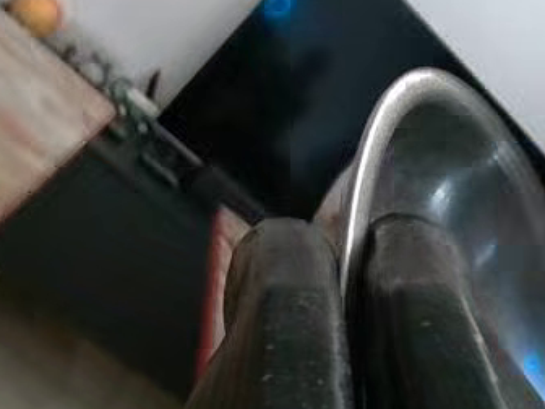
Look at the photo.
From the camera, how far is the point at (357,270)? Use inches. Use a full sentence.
The point at (357,270) appears at a camera distance of 3.7 inches.
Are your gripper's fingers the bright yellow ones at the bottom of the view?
No, they're dark grey or black.
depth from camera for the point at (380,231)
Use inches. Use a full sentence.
In camera coordinates, the point at (380,231) has a depth of 3.8 inches.
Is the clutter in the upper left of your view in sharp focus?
No, the clutter in the upper left is blurry.
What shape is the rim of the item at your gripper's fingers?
Its rim is curved and rounded.
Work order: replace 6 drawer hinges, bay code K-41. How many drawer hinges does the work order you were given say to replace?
6 drawer hinges
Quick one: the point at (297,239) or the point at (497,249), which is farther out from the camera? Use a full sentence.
Comparing the point at (497,249) with the point at (297,239), the object at greater depth is the point at (497,249).
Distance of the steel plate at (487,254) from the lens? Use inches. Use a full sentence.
In this image, the depth of the steel plate at (487,254) is roughly 8.1 inches.
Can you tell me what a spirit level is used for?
A spirit level is used to check whether a surface is horizontal or vertical.
